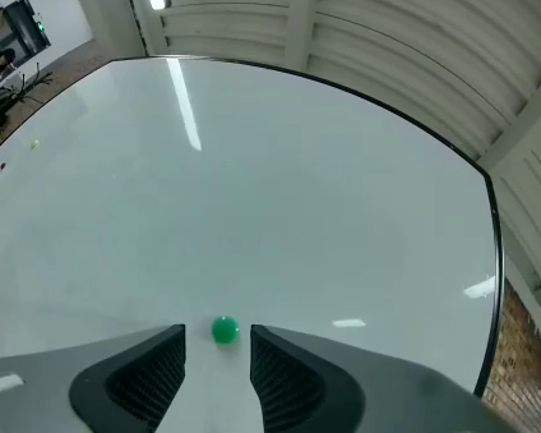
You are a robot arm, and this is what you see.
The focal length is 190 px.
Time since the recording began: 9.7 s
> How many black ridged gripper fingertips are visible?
Two
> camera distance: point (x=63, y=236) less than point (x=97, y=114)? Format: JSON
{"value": true}
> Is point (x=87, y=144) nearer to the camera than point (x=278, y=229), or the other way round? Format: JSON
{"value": "point (x=278, y=229)"}
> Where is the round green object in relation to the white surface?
The round green object is on the white surface.
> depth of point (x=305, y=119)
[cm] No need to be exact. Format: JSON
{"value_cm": 25}
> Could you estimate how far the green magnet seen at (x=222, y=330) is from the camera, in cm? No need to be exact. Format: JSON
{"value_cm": 11}
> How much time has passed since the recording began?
9.7 seconds
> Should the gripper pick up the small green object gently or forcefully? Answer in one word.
Gently
